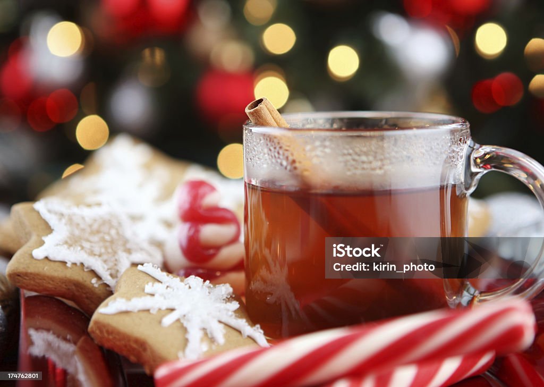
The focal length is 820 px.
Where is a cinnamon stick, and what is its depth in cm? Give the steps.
Position in the image: (307, 178)
Endpoints: (255, 99), (345, 234)
Span in the image = sqrt((345 - 255)^2 + (234 - 99)^2) = 162 px
Real span: about 5.5 cm
Distance from the camera = focal length * real span / span in the image = 820 * 5.5 / 162 = 27.8 cm
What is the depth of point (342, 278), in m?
0.278
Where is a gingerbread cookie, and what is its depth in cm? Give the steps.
Position in the image: (170, 318)
Endpoints: (93, 314), (262, 331)
Span in the image = sqrt((262 - 93)^2 + (331 - 314)^2) = 170 px
Real span: about 5.6 cm
Distance from the camera = focal length * real span / span in the image = 820 * 5.6 / 170 = 27.0 cm
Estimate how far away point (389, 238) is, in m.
0.276
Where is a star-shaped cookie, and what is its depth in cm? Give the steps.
Position in the image: (75, 251)
Endpoints: (23, 246), (161, 257)
Span in the image = sqrt((161 - 23)^2 + (257 - 246)^2) = 138 px
Real span: about 5.4 cm
Distance from the camera = focal length * real span / span in the image = 820 * 5.4 / 138 = 32.1 cm
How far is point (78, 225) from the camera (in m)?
0.331
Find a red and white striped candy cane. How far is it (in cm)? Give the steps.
Position in the image: (207, 236)
Endpoints: (190, 180), (219, 281)
Span in the image = sqrt((219 - 190)^2 + (281 - 180)^2) = 105 px
Real span: about 4.3 cm
Distance from the camera = focal length * real span / span in the image = 820 * 4.3 / 105 = 33.6 cm
